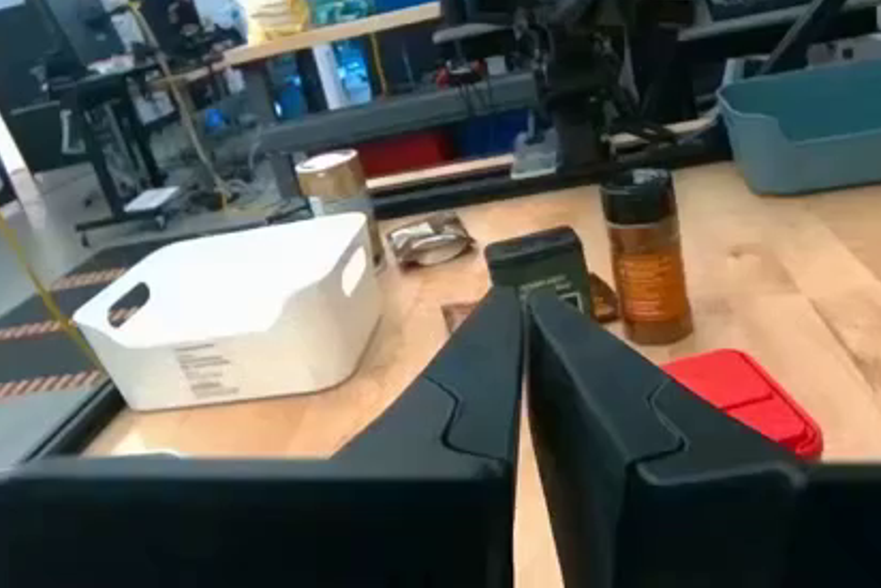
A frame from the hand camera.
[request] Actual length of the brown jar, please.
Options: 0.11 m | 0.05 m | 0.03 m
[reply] 0.11 m
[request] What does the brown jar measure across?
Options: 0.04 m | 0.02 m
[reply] 0.04 m
